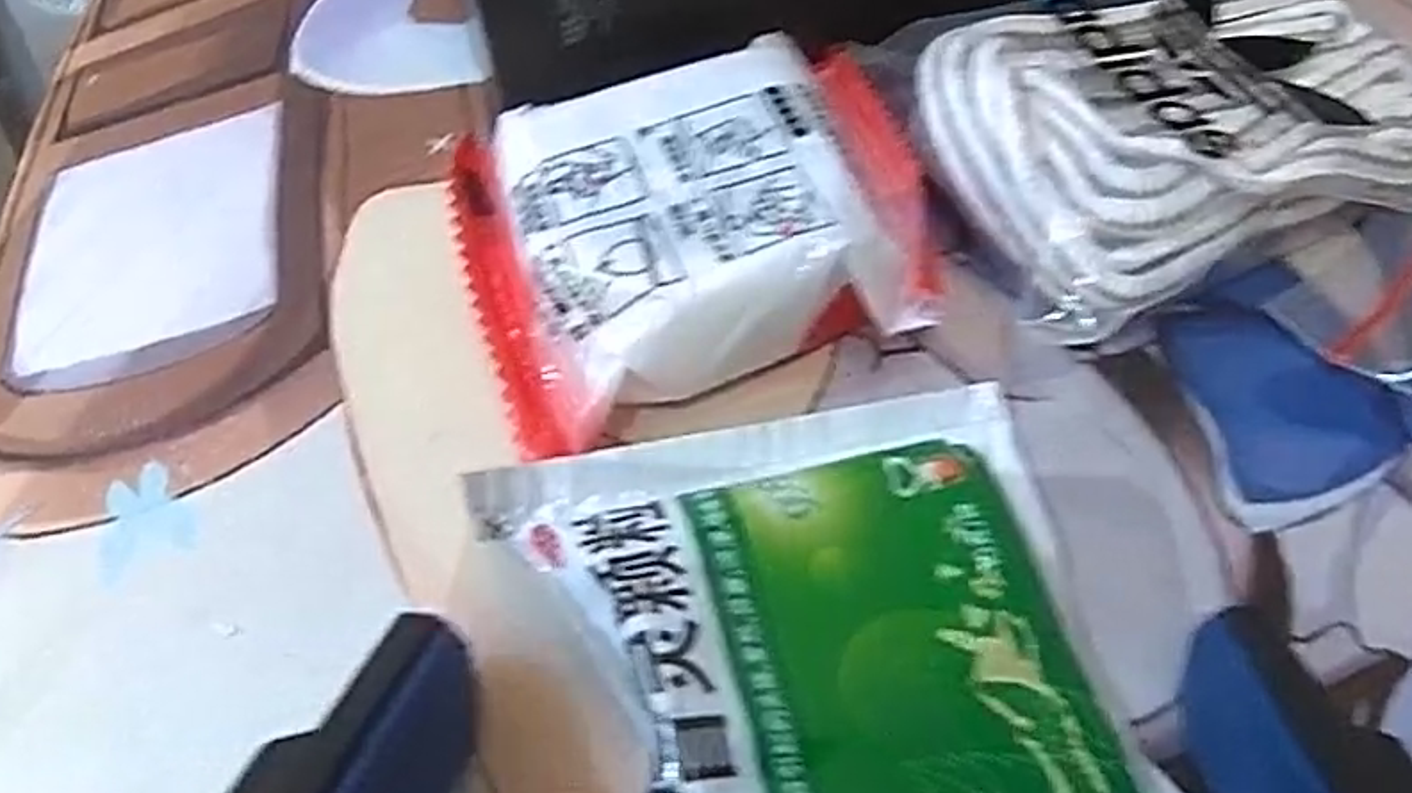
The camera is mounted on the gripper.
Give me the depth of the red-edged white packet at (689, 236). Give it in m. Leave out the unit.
0.138
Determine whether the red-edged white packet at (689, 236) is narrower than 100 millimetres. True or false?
true
